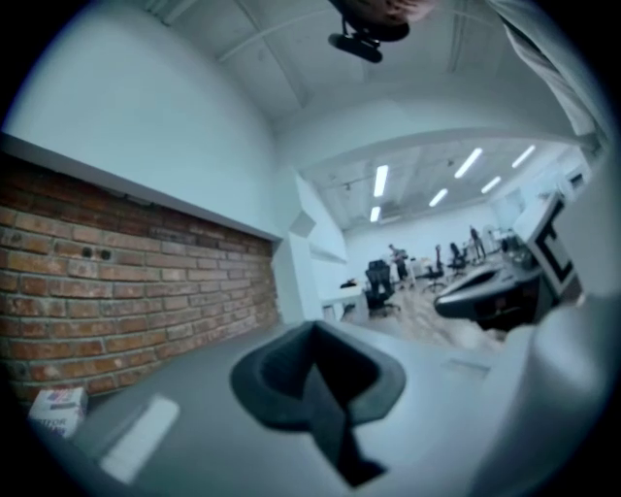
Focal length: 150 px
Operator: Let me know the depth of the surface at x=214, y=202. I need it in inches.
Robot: The depth is 24.1 in.
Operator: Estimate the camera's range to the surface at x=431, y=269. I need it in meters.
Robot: About 3.120 m from the camera.
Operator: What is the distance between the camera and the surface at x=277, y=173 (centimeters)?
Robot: About 130.6 cm from the camera.
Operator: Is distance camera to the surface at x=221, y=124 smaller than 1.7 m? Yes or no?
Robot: yes
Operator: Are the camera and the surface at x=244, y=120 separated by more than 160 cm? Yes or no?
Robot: no
